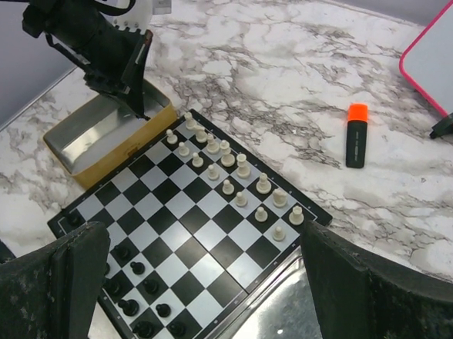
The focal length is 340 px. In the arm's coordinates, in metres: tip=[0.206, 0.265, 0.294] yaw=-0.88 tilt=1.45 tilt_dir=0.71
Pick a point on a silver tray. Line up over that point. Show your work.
Silver tray: pixel (268, 336)
Going straight down, the gripper lands at: (251, 332)
Gap right in the image ~ 0.019 m
Gap up in the image ~ -0.004 m
Image right, in the arm's axes = (cos(yaw), sin(yaw)) = (cos(-0.88), sin(-0.88)) = (0.637, -0.771)
Image up, in the arm's axes = (-sin(yaw), cos(yaw)) = (0.771, 0.637)
Move = gap right * image right + gap up * image up = 0.019 * (0.637, -0.771) + (-0.004) * (0.771, 0.637) = (0.009, -0.017) m
Goal = tip + move = (0.206, 0.265) + (0.009, -0.017) = (0.215, 0.248) m
Distance to move = sqrt(0.009**2 + (-0.017)**2) = 0.019 m
Lined up before moving (within 0.02 m)? 0.019 < 0.02, so yes
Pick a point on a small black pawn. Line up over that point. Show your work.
Small black pawn: pixel (129, 305)
Going straight down, the gripper lands at: (251, 332)
Gap right in the image ~ -0.141 m
Gap up in the image ~ 0.031 m
Image right, in the arm's axes = (cos(yaw), sin(yaw)) = (cos(-0.88), sin(-0.88)) = (0.637, -0.771)
Image up, in the arm's axes = (-sin(yaw), cos(yaw)) = (0.771, 0.637)
Move = gap right * image right + gap up * image up = -0.141 * (0.637, -0.771) + 0.031 * (0.771, 0.637) = (-0.066, 0.128) m
Goal = tip + move = (0.206, 0.265) + (-0.066, 0.128) = (0.140, 0.393) m
Distance to move = sqrt((-0.066)**2 + 0.128**2) = 0.144 m
Lined up before moving (within 0.02 m)? 0.144 >= 0.02, so no
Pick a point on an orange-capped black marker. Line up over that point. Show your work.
Orange-capped black marker: pixel (358, 111)
Going straight down, the gripper lands at: (251, 332)
Gap right in the image ~ 0.176 m
Gap up in the image ~ 0.292 m
Image right, in the arm's axes = (cos(yaw), sin(yaw)) = (cos(-0.88), sin(-0.88)) = (0.637, -0.771)
Image up, in the arm's axes = (-sin(yaw), cos(yaw)) = (0.771, 0.637)
Move = gap right * image right + gap up * image up = 0.176 * (0.637, -0.771) + 0.292 * (0.771, 0.637) = (0.337, 0.050) m
Goal = tip + move = (0.206, 0.265) + (0.337, 0.050) = (0.543, 0.315) m
Distance to move = sqrt(0.337**2 + 0.050**2) = 0.341 m
Lined up before moving (within 0.02 m)? 0.341 >= 0.02, so no
